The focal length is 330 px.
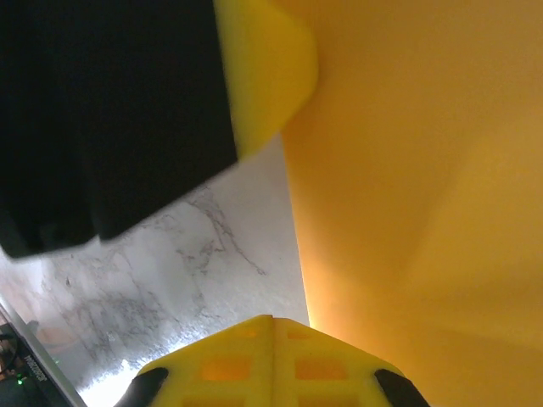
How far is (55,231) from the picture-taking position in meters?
0.072

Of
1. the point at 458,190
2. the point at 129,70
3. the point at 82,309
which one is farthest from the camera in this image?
the point at 82,309

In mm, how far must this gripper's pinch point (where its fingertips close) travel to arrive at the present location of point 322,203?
41

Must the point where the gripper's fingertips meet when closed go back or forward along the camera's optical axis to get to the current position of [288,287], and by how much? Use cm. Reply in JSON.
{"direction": "forward", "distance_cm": 2.6}

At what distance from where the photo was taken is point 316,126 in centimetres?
10.0

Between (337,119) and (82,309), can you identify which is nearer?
(337,119)

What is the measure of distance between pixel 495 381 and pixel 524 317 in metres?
0.020

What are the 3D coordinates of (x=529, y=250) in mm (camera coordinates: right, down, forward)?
(57, 10, 73)

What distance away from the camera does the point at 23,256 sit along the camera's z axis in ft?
0.238

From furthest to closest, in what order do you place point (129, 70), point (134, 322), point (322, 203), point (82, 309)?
point (82, 309) > point (134, 322) > point (322, 203) > point (129, 70)

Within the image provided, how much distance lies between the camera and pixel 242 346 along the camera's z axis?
73 millimetres

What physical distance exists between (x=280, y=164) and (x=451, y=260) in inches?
2.25

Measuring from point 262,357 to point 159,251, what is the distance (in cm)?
11.2

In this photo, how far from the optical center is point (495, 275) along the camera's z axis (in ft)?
0.258

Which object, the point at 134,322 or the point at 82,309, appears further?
the point at 82,309

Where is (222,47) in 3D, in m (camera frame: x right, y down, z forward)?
(-0.009, -0.030, 0.062)

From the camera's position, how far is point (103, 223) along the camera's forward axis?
0.068m

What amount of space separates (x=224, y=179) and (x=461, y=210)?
80mm

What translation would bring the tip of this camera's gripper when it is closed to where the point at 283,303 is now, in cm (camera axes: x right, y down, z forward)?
(0.4, 0.0, 2.9)

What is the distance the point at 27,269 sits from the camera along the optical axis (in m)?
0.310

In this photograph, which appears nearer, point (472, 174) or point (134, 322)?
point (472, 174)

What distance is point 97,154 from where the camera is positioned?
0.062 m

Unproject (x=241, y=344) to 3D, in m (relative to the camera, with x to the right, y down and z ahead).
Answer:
(-0.007, 0.031, 0.074)

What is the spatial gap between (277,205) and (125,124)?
6.2 cm

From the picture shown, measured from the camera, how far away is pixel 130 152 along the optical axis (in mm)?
64

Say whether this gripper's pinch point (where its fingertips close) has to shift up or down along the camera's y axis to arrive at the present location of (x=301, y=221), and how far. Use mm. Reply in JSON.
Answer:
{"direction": "up", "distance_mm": 31}

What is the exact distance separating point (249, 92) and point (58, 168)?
1.65 inches
